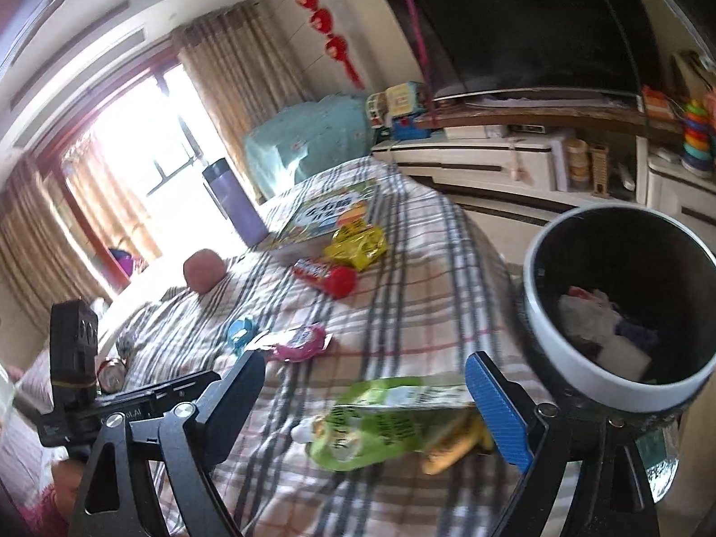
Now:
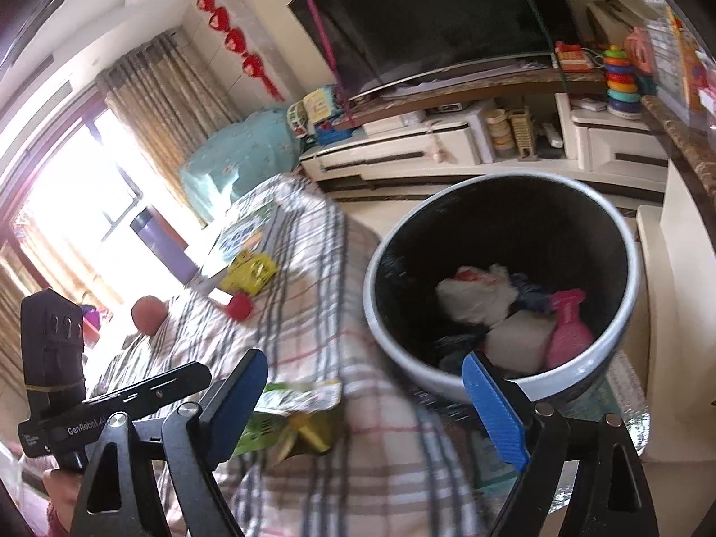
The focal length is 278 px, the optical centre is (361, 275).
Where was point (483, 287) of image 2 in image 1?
[597, 307]
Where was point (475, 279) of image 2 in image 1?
[588, 298]
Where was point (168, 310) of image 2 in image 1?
[227, 270]
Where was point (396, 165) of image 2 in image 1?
[470, 174]
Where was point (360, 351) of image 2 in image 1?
[514, 349]
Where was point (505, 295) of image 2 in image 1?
[611, 318]
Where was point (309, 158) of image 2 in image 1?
[382, 150]
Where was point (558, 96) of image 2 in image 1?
[638, 139]
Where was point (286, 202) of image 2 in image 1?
[384, 183]
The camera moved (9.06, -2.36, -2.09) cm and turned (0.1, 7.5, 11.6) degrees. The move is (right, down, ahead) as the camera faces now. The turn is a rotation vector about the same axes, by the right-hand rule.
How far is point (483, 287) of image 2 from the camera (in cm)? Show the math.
Same point in image 1: (597, 307)
Lens distortion: too large to triangulate
Depth ≈ 24.9 cm
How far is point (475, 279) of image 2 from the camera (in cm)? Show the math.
Same point in image 1: (588, 298)
Lens distortion: too large to triangulate
Depth ≈ 26.5 cm
